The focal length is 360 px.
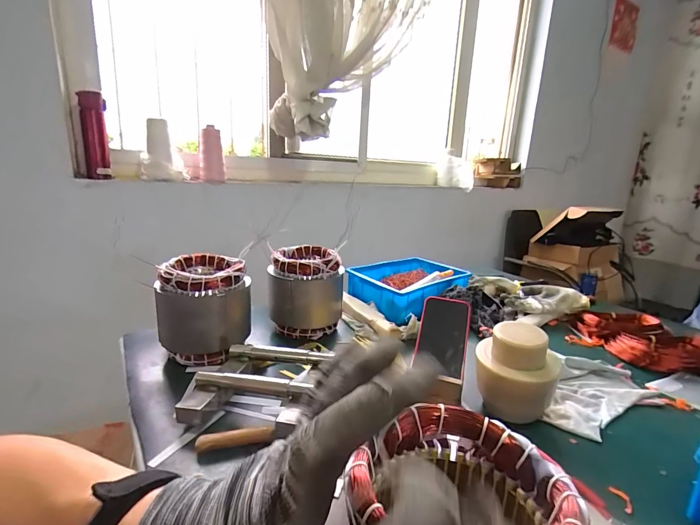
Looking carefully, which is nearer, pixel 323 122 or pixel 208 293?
pixel 208 293

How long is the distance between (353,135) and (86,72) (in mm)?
831

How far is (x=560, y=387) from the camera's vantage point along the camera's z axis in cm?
59.6

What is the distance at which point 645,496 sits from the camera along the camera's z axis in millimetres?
421

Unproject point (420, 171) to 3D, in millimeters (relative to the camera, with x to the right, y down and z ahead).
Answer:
(317, -408, 1619)

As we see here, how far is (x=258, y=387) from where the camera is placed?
1.618ft

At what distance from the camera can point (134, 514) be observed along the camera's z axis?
0.676 feet

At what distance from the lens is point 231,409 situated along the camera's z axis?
1.702 feet

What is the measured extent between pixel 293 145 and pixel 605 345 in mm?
1077

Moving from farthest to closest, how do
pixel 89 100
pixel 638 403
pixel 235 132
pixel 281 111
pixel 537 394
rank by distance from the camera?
pixel 235 132 > pixel 281 111 > pixel 89 100 > pixel 638 403 > pixel 537 394

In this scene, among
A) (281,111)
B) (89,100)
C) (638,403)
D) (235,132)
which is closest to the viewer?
(638,403)

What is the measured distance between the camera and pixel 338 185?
1360mm

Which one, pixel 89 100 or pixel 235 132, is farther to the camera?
pixel 235 132

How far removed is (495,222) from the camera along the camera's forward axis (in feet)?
5.738

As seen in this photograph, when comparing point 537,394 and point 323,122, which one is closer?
point 537,394

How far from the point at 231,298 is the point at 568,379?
1.947ft

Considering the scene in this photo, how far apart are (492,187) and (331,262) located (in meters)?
1.442

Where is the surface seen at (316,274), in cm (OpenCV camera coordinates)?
(-6.5, 2.3, 69.7)

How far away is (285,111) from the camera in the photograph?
1.078 meters

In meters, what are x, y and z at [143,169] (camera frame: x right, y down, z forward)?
(-0.580, -0.261, 1.017)

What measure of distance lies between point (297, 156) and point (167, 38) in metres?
0.543

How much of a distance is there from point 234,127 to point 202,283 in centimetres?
123.7

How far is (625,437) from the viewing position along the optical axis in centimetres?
50.0
